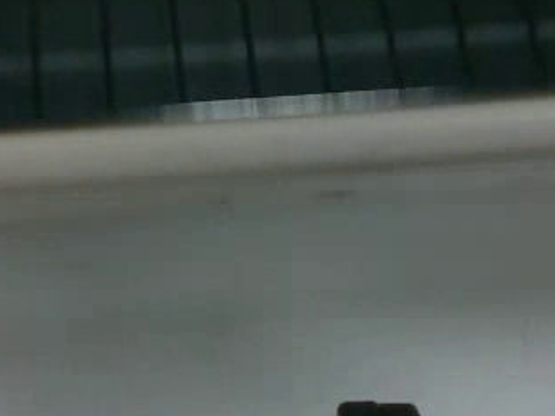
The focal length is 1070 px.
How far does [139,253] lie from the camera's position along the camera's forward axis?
1.275 ft

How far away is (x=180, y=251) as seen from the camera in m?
0.390

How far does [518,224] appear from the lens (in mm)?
405

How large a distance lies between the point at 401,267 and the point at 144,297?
93mm

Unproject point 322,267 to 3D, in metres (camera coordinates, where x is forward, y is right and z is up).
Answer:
(0.390, 0.016, -0.022)

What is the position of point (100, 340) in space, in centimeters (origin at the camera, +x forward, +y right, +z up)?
(37.0, -6.2, -4.6)

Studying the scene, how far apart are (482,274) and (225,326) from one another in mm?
95

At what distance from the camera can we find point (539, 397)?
37.0 cm

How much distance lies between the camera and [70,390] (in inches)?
14.20

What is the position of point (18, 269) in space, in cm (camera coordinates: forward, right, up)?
(38.3, -9.3, -2.2)

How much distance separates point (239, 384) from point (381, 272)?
0.068 m

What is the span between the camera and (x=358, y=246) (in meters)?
0.396

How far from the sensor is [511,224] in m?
0.405

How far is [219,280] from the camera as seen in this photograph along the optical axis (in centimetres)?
38.5

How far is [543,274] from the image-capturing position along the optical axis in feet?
1.296

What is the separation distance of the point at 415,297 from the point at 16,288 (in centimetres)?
14.2
